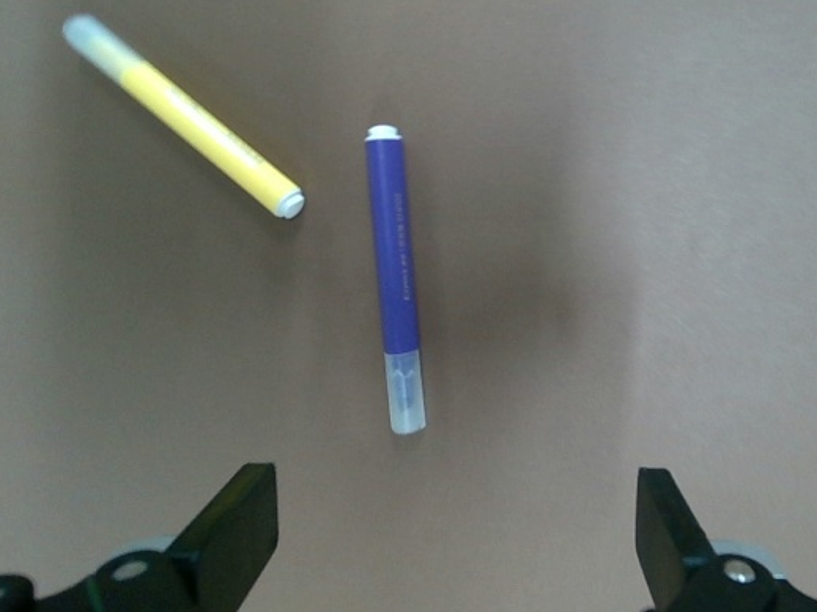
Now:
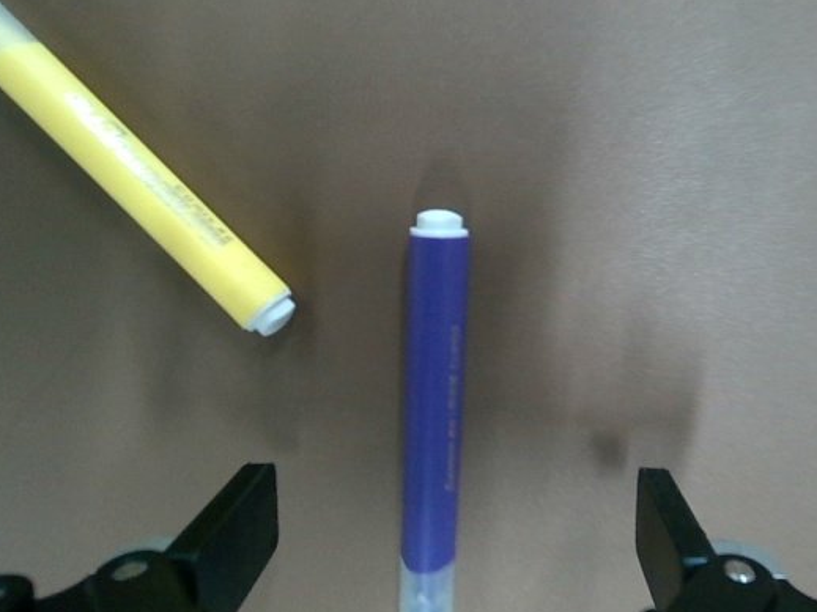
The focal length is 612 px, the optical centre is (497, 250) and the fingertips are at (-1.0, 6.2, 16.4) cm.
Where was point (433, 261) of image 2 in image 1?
[379, 154]
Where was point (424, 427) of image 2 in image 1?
[387, 260]
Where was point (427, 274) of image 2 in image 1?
[376, 162]
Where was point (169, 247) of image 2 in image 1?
[227, 171]
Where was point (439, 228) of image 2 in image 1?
[382, 134]
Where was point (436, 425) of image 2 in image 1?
[394, 258]
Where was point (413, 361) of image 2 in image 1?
[375, 219]
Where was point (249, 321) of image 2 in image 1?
[276, 210]
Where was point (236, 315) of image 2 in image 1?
[269, 207]
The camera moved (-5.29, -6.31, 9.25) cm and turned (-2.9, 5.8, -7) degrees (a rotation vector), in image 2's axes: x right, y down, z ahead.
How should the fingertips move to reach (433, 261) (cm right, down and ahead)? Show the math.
Same point in image 1: (379, 154)
Lens distortion: small
Corrected for the turn = (379, 154) rotated by (2.9, -5.8, 7) degrees = (327, 101)
Parallax in y = 101 - 261 = -160 px
Pixels from centre = 101 - 250 = -149 px
Depth = (focal length · move down - pixels from centre · move ahead) / parallax = (612 · (-6.31) - (-149) · 9.25) / (-160) = (-3861.72 - (-1378.25)) / (-160) = -2483.47 / (-160) = 15.5 cm
Right of the camera = (x - centre x) · depth / focal length = (433 - 497) · 15.5 / 612 = -1.6 cm
Down from the camera = (y - centre y) · depth / focal length = (261 - 250) · 15.5 / 612 = 0.3 cm
From the fingertips = (right, down, depth) - fingertips = (-1.6, 0.3, 15.5) - (-1.0, 6.2, 16.4) = (-0.6, -5.9, -0.9) cm
Would closing now pinch that exact spot? no
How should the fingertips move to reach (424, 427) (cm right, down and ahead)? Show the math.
Same point in image 1: (387, 260)
Lens distortion: small
Corrected for the turn = (387, 260) rotated by (2.9, -5.8, 7) degrees = (323, 211)
Parallax in y = 211 - 427 = -216 px
Pixels from centre = 211 - 250 = -39 px
Depth = (focal length · move down - pixels from centre · move ahead) / parallax = (612 · (-6.31) - (-39) · 9.25) / (-216) = (-3861.72 - (-360.75)) / (-216) = -3500.97 / (-216) = 16.2 cm
Right of the camera = (x - centre x) · depth / focal length = (424 - 497) · 16.2 / 612 = -1.9 cm
Down from the camera = (y - centre y) · depth / focal length = (427 - 250) · 16.2 / 612 = 4.7 cm
From the fingertips = (right, down, depth) - fingertips = (-1.9, 4.7, 16.2) - (-1.0, 6.2, 16.4) = (-0.9, -1.5, -0.2) cm
Would closing now pinch that exact spot? maybe
